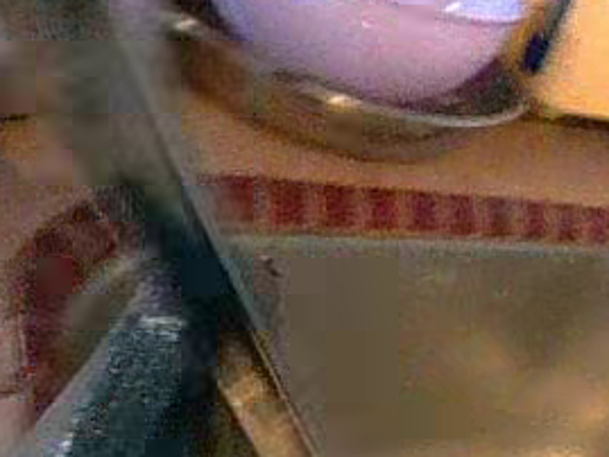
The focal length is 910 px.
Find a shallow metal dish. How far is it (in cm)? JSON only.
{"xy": [315, 114], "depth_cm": 33.9}
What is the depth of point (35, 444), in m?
0.065
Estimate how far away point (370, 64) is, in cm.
35.6
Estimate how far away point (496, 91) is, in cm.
38.8
